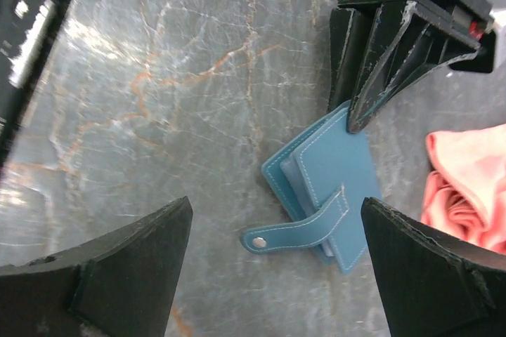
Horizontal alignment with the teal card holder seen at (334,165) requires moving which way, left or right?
Right, I think.
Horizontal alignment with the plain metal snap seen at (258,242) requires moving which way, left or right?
Left, I think.
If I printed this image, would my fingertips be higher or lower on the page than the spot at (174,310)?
In the image, the fingertips appear higher than the spot at (174,310).
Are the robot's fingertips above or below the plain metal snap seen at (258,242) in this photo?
The robot's fingertips appear above the plain metal snap seen at (258,242) in the photo.
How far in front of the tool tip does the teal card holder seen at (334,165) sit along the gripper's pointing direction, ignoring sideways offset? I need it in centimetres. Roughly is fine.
5 centimetres.
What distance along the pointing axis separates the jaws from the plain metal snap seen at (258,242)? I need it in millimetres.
6 millimetres along the approach axis.
